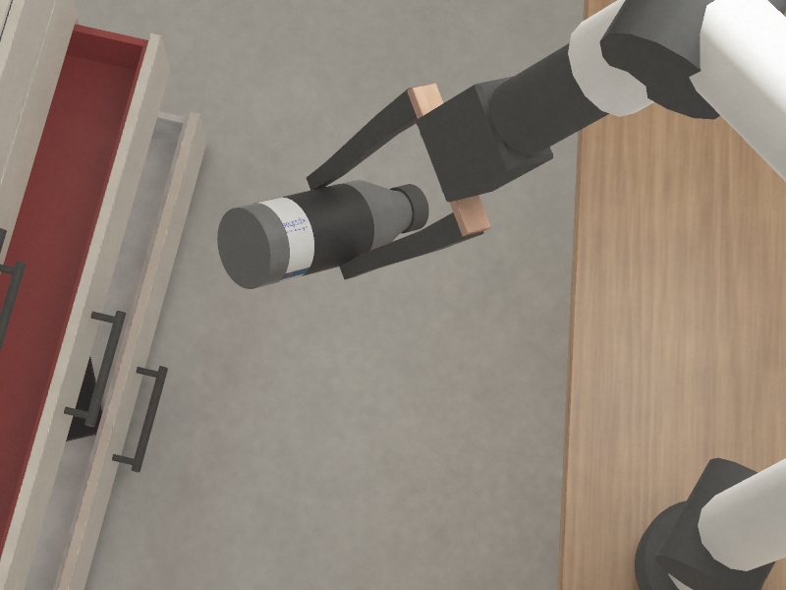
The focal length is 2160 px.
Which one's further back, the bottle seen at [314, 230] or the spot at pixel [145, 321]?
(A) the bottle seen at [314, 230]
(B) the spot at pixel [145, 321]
(B) the spot at pixel [145, 321]
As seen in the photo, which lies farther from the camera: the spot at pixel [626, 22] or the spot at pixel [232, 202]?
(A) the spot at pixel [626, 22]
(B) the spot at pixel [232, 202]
(B) the spot at pixel [232, 202]
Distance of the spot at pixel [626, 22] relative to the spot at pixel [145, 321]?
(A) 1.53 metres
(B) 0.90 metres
(A) 1.53 metres
